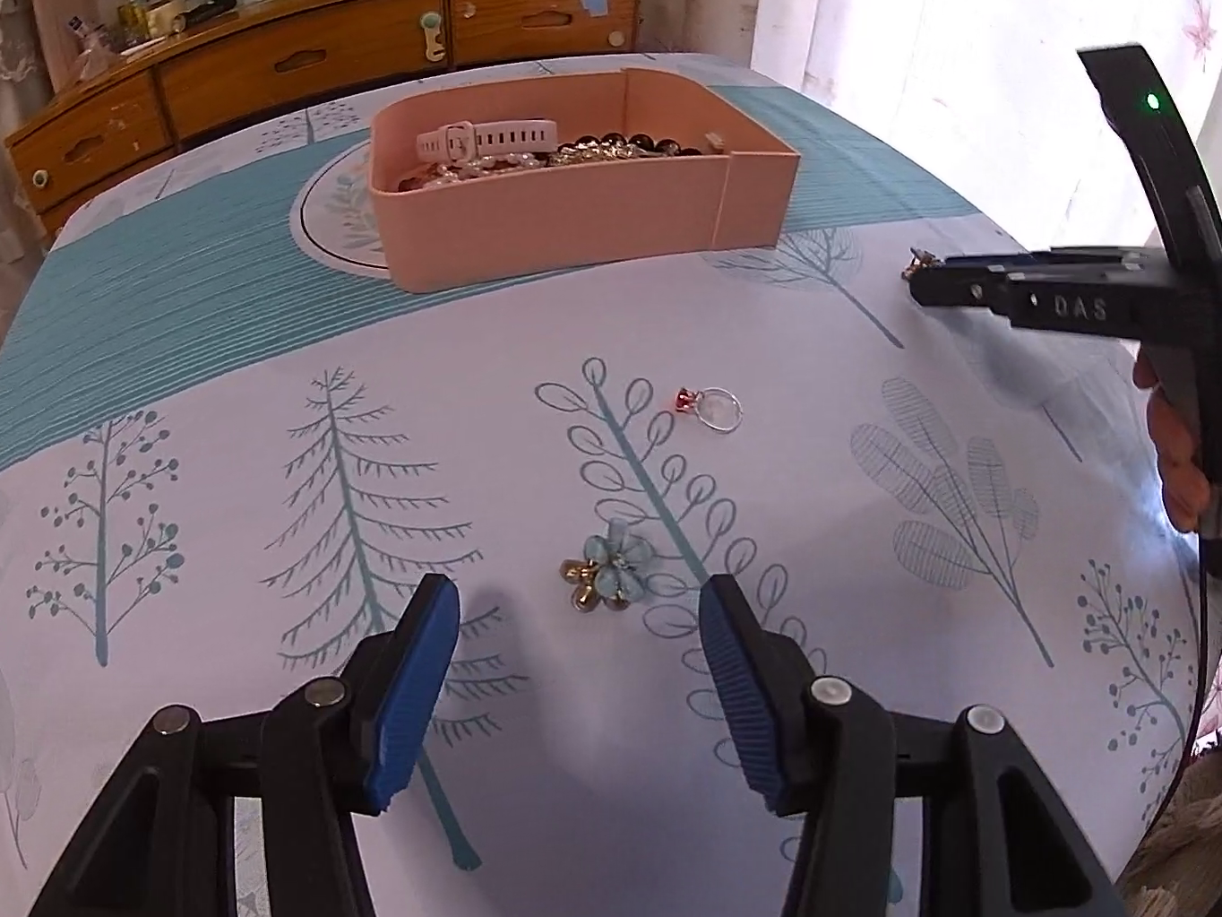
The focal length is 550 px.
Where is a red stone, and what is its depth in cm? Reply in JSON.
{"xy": [712, 410], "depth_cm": 17.4}
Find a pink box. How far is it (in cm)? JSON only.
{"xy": [569, 230], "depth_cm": 20.3}
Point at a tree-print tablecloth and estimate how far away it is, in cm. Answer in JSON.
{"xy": [237, 374], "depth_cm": 18.1}
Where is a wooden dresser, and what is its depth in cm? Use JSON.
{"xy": [309, 60], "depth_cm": 64.0}
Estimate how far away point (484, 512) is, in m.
0.150
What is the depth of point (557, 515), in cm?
15.0
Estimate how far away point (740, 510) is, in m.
0.152
